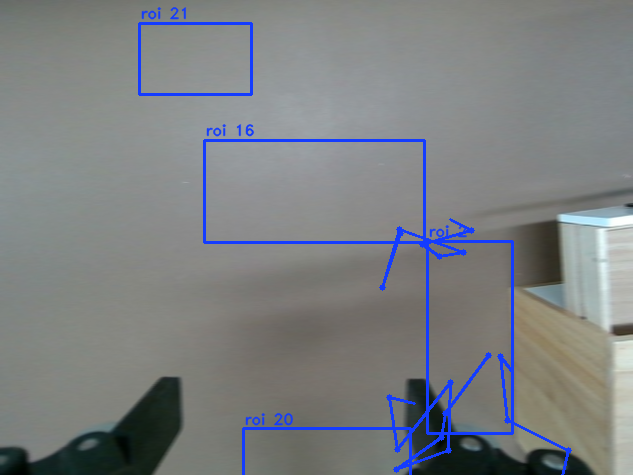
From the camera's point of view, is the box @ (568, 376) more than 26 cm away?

yes

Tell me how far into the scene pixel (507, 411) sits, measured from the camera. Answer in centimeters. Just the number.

61.3

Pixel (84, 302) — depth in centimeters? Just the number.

57.6

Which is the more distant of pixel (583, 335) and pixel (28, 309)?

pixel (28, 309)

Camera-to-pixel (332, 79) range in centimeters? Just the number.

52.4

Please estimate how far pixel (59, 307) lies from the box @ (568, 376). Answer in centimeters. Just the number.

70.9

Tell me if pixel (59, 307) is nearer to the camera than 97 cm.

yes

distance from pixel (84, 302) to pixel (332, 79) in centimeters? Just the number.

49.1

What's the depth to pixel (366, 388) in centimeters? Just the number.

60.4

